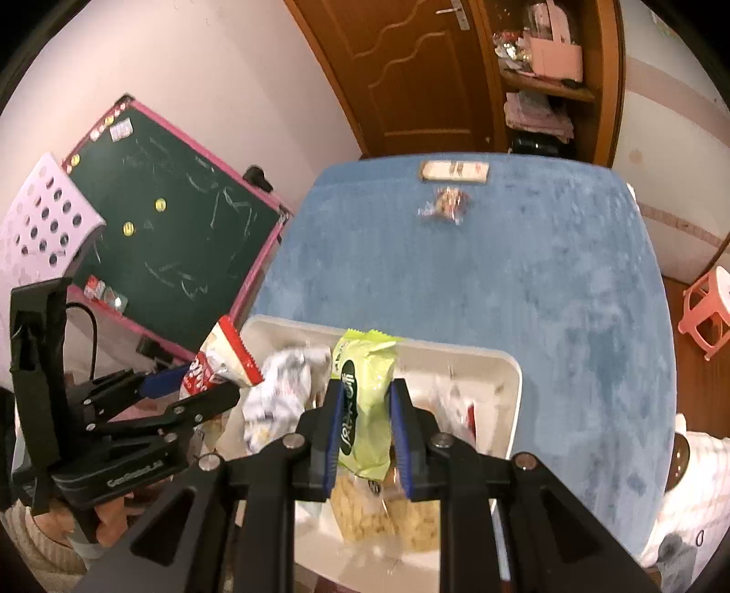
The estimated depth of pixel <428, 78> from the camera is 1.016 m.
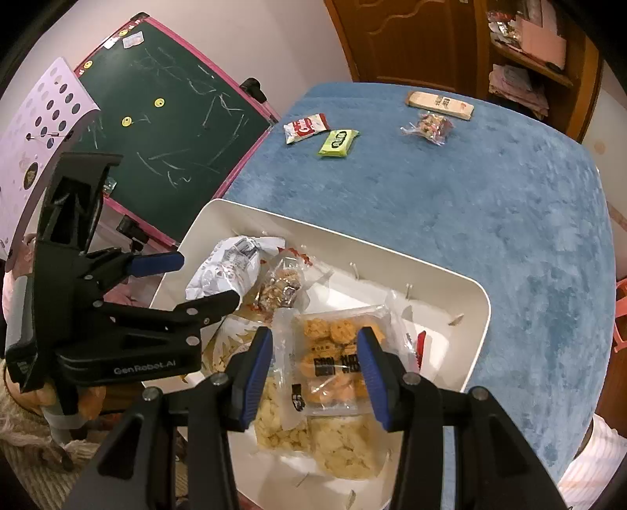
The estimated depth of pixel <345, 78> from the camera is 1.220 m.
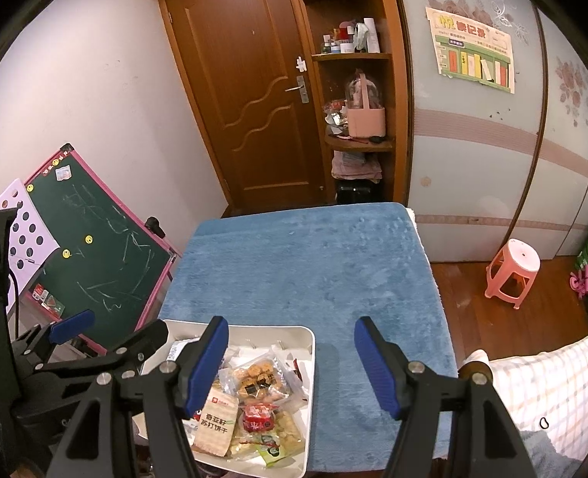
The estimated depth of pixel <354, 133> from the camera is 0.994 m.
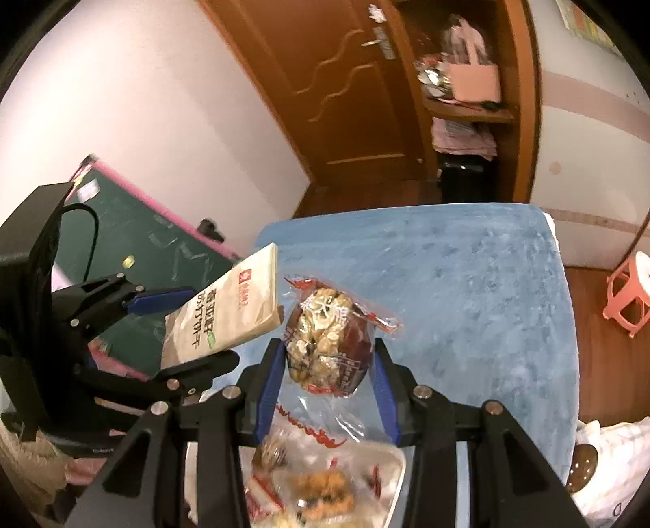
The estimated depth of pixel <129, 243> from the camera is 0.569 m.
